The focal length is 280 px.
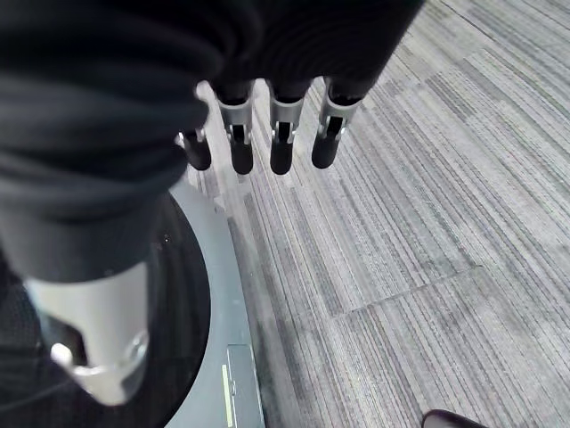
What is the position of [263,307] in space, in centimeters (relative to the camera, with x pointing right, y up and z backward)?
(-3.2, -16.0, -58.4)

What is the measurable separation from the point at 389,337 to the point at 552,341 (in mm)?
215

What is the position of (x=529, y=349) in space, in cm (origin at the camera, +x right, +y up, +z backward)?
(35.6, -16.9, -39.6)

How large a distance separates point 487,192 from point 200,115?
557mm

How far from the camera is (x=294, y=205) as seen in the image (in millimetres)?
632

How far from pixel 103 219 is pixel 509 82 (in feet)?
2.34

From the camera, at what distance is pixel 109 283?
0.265 ft

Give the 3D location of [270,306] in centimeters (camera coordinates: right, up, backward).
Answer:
(-1.7, -15.7, -57.8)

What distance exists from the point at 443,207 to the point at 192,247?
1.503 ft

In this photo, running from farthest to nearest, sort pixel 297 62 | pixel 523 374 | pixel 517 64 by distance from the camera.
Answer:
pixel 517 64, pixel 523 374, pixel 297 62

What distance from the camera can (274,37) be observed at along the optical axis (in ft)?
0.20

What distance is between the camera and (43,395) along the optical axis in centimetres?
24.4

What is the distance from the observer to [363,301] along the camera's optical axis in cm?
50.6

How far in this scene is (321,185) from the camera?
24.38 inches

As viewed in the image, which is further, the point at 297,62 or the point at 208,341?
the point at 208,341

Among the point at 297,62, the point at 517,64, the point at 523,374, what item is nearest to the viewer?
the point at 297,62

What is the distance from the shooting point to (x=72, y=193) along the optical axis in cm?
5.8

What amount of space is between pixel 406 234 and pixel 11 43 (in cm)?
54.6

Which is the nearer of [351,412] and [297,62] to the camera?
[297,62]

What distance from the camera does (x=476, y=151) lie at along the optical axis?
0.51 m

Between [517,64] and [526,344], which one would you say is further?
[517,64]

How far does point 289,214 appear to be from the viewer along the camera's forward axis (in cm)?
63.0

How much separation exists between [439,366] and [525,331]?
0.428ft
